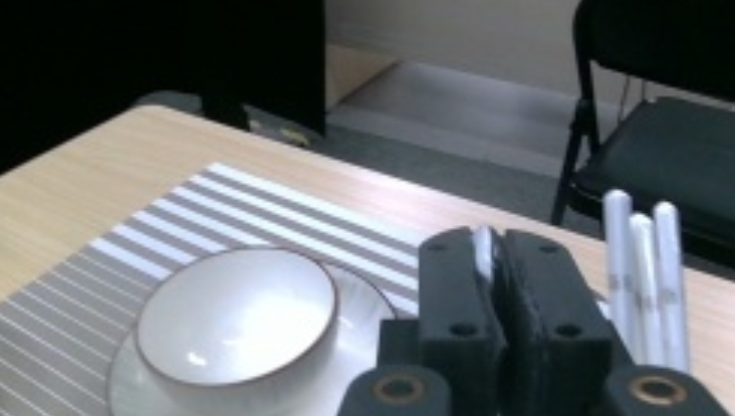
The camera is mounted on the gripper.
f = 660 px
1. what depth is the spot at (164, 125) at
~29.2 inches.
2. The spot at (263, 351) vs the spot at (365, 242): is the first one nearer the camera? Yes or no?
Yes.
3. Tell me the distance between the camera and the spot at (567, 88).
~64.8 inches.
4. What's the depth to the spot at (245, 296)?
~16.8 inches.
